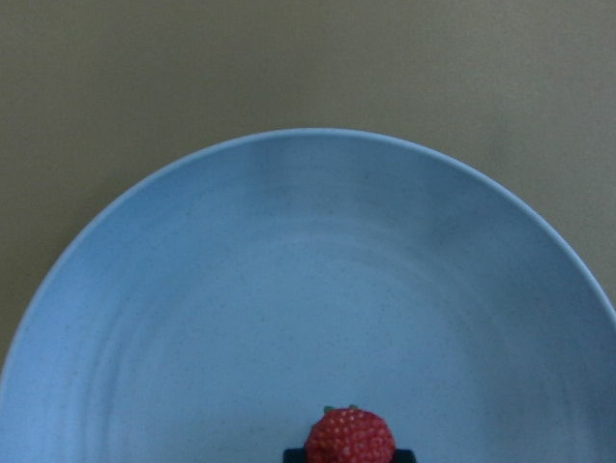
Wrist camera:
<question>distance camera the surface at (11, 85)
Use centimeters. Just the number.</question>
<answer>20.9</answer>
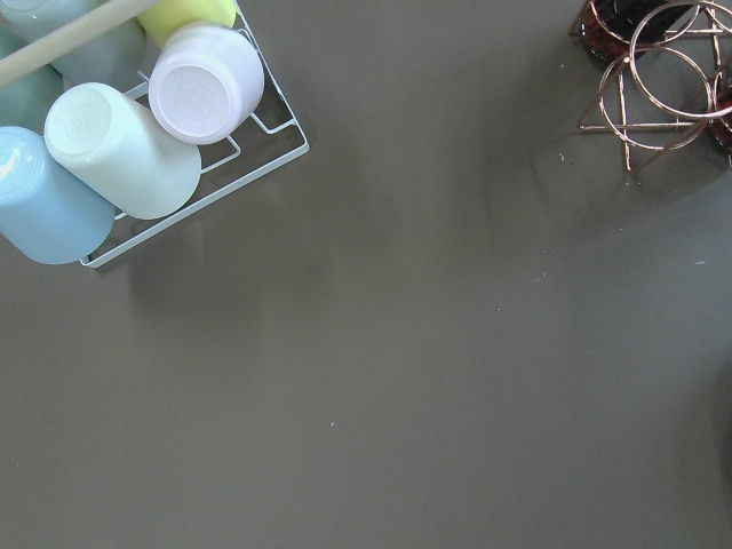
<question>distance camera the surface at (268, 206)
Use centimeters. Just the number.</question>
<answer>47.9</answer>
